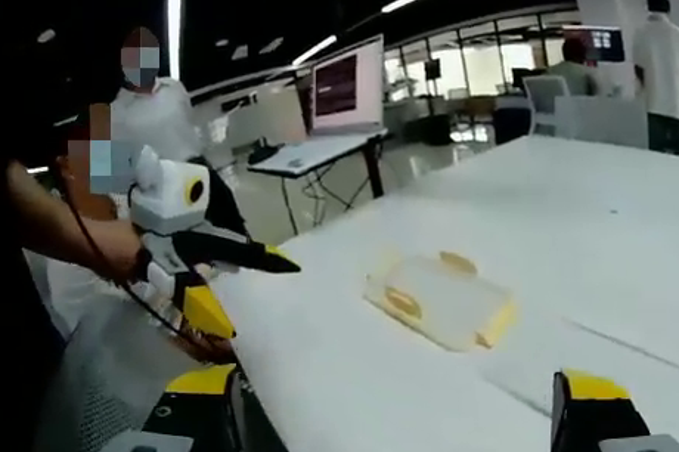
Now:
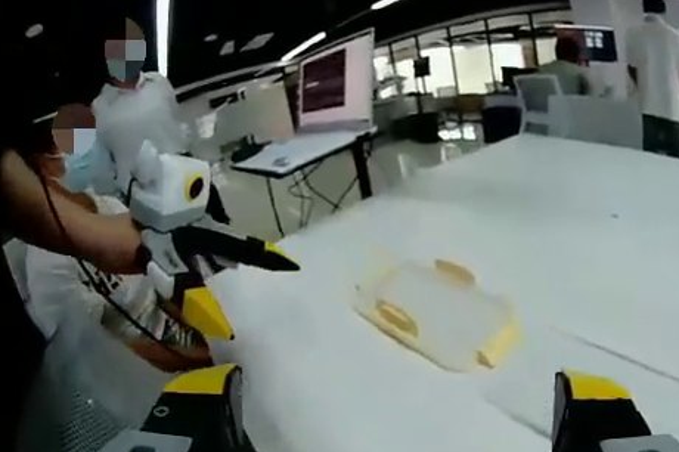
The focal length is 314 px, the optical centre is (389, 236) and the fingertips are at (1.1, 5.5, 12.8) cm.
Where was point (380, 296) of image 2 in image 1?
[389, 284]
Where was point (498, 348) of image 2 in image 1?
[495, 330]
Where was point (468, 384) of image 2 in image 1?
[467, 363]
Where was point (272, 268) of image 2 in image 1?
[273, 270]
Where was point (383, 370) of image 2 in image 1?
[389, 350]
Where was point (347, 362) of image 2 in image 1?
[356, 344]
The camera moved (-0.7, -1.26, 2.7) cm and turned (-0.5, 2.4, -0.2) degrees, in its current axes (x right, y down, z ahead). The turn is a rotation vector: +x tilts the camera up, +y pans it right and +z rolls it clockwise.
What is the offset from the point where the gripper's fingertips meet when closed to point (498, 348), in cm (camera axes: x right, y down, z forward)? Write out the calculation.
Match in image 1: (495, 330)
Lens distortion: too large to triangulate
Estimated depth ≈ 26.5 cm
Right of the camera ≈ 10.0 cm
Down from the camera ≈ 10.3 cm
Offset = (right, down, depth) − fingertips = (10.0, 10.3, 26.5) − (1.1, 5.5, 12.8) = (8.9, 4.8, 13.7) cm
Would closing now pinch that exact spot? no
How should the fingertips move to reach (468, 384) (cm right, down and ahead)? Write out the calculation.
Match in image 1: (467, 363)
Lens distortion: too large to triangulate
Estimated depth ≈ 24.3 cm
Right of the camera ≈ 6.8 cm
Down from the camera ≈ 12.8 cm
Offset = (right, down, depth) − fingertips = (6.8, 12.8, 24.3) − (1.1, 5.5, 12.8) = (5.7, 7.3, 11.5) cm
Would closing now pinch that exact spot? no
